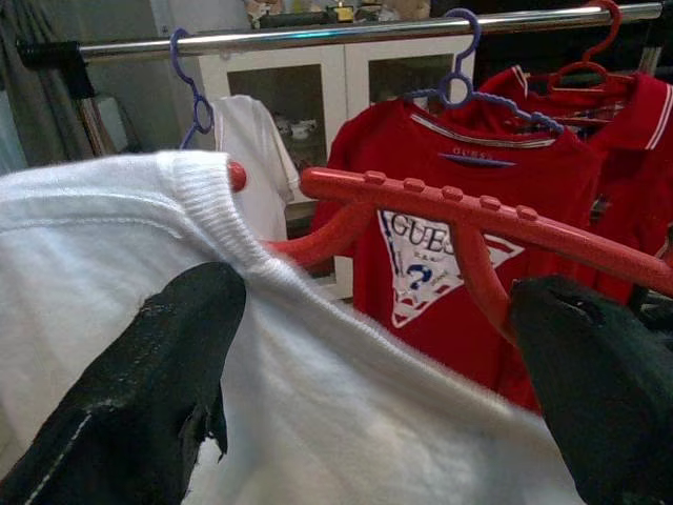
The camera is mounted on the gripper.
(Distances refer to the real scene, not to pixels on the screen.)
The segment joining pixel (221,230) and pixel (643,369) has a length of eight centimetres.
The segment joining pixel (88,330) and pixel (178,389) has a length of seven centimetres.
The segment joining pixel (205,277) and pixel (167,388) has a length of three centimetres.
